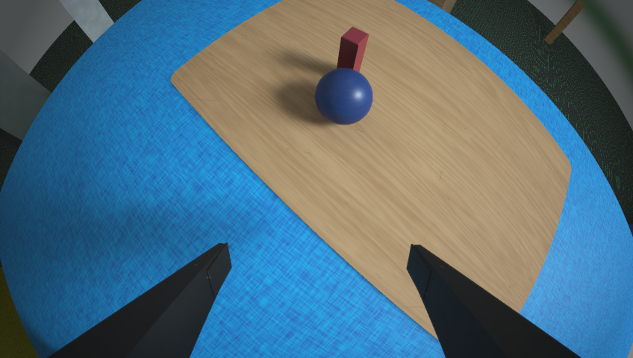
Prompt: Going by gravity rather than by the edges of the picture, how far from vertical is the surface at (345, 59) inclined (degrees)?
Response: 0

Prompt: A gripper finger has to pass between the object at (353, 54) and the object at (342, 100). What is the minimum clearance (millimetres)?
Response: 8

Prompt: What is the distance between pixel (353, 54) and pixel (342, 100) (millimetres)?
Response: 57

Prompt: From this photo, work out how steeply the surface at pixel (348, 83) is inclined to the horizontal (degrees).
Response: 10

